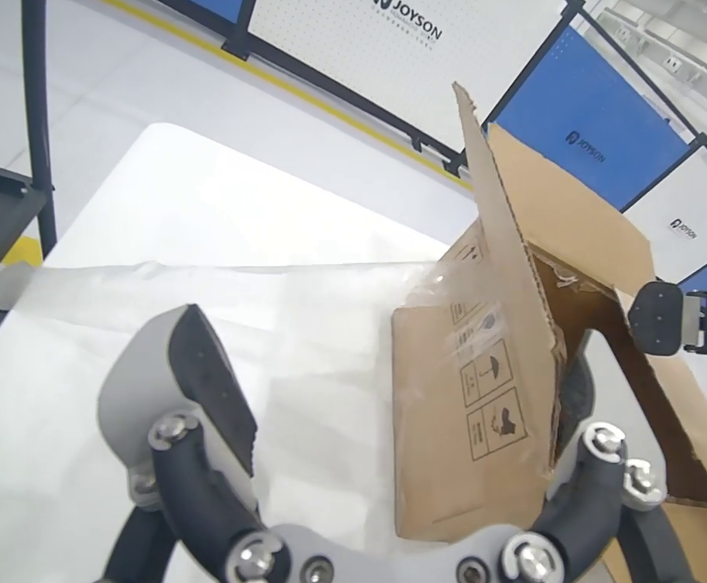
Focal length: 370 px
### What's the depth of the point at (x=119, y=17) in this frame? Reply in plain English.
About 1.81 m from the camera.

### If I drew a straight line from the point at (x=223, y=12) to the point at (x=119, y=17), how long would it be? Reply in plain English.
Estimated: 0.49 m.

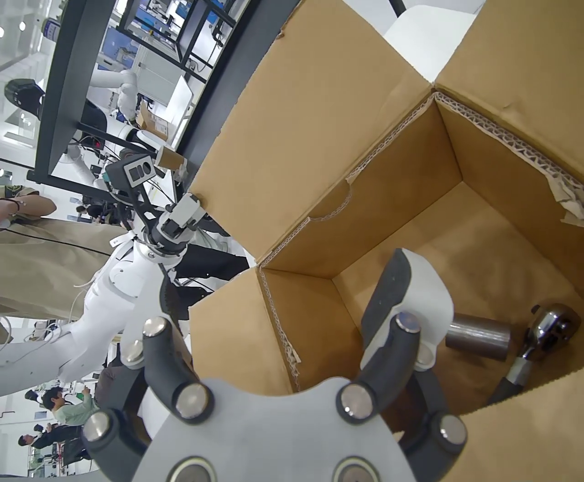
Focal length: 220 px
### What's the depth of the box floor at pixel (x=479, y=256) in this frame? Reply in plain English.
About 0.24 m from the camera.

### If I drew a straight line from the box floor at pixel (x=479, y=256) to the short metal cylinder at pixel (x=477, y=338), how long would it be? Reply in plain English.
Estimated: 0.09 m.

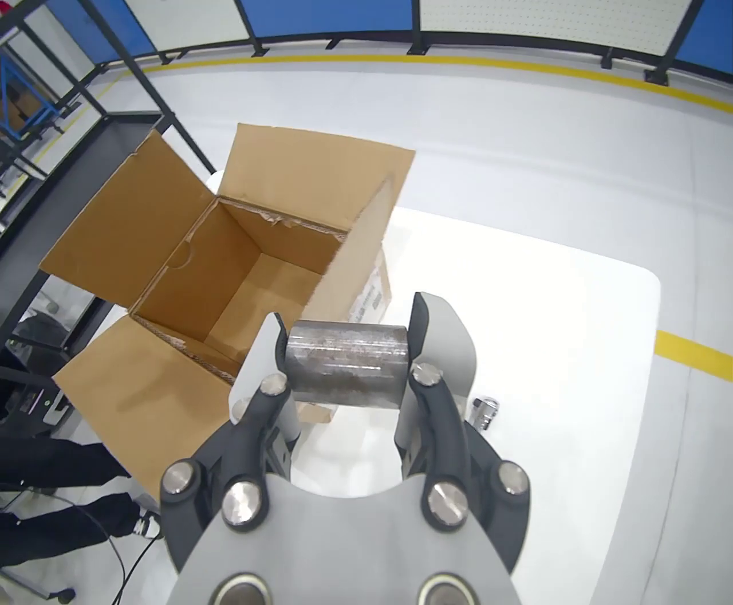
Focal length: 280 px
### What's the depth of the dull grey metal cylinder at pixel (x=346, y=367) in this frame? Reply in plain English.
About 0.11 m from the camera.

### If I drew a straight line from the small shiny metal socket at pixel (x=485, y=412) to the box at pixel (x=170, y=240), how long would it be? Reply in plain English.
Estimated: 0.52 m.

